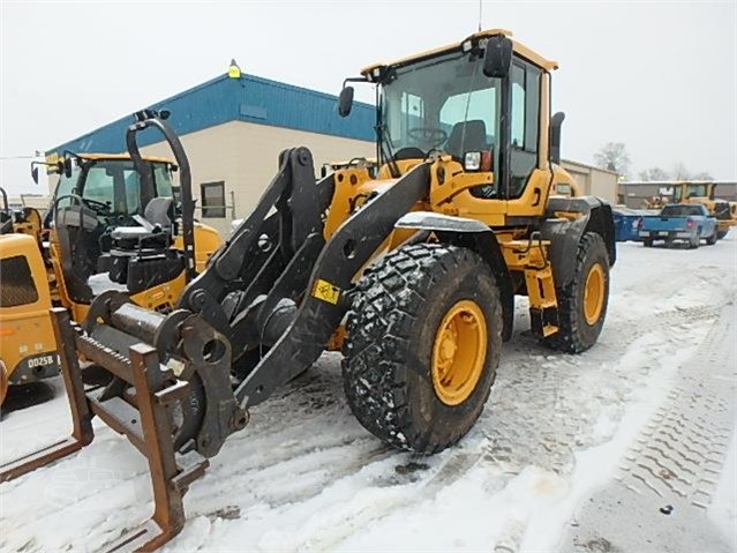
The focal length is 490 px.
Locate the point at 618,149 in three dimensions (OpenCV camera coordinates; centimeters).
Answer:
(3600, -1825, 7112)

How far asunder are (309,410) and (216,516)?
1.19 meters

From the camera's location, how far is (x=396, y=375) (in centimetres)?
245

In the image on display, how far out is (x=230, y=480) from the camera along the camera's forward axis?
2.57 metres

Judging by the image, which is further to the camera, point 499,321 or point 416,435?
point 499,321

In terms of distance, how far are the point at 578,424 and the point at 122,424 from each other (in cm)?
270

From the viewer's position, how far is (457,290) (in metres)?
2.74

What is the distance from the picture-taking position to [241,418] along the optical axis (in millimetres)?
2328

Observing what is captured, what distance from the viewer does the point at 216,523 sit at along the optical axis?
87.5 inches

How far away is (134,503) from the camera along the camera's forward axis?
239cm

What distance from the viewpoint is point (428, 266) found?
261 cm

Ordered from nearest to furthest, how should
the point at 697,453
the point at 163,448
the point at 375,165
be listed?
the point at 163,448 → the point at 697,453 → the point at 375,165

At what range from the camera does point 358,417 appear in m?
2.66

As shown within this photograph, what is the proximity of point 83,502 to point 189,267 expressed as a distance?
2.07 metres

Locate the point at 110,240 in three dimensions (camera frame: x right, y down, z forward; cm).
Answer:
(-315, -44, 603)

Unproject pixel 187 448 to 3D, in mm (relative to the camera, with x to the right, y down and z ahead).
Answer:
(-798, 757, 2180)

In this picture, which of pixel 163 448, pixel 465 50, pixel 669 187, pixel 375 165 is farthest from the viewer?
pixel 669 187

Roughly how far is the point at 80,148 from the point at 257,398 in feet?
86.5

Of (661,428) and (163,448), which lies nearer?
(163,448)

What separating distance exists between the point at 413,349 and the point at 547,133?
118 inches

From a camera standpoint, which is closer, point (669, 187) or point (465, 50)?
point (465, 50)

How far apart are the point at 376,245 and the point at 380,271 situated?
325 mm

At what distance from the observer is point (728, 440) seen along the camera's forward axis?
3.07m
